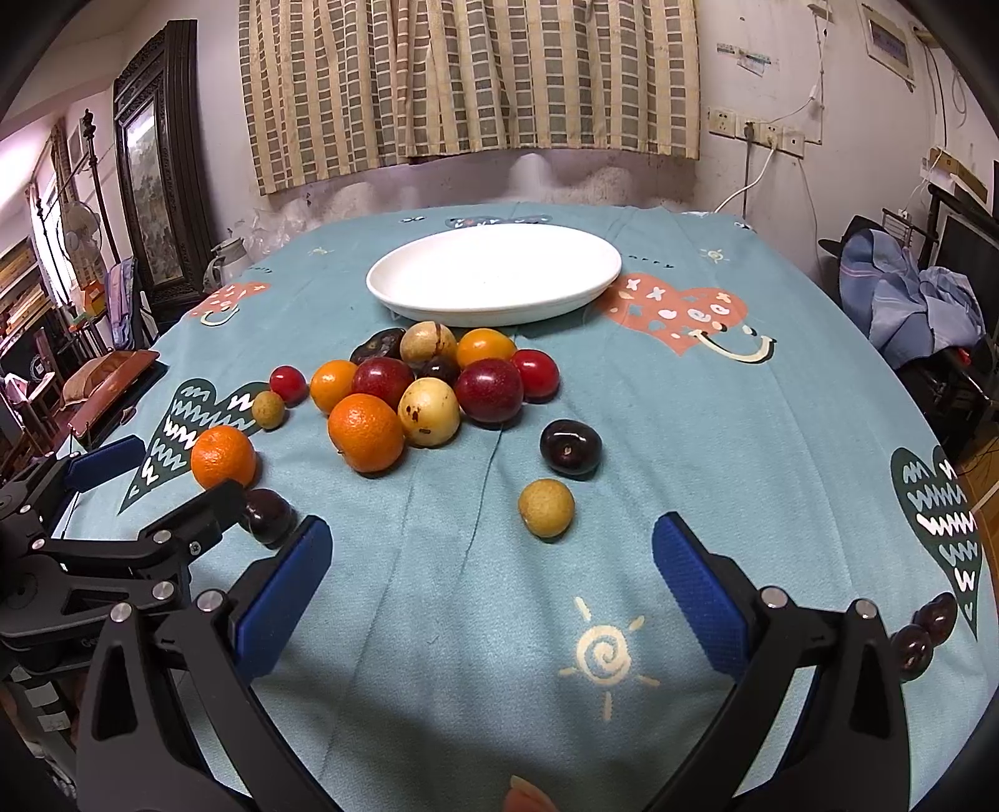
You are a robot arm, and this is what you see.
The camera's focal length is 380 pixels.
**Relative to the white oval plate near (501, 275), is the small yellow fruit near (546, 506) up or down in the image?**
down

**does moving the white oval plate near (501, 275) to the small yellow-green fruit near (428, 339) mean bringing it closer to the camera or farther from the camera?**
closer

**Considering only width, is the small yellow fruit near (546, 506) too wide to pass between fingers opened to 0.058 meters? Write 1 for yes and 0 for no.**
0

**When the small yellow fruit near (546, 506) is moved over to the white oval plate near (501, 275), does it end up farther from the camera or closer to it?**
farther

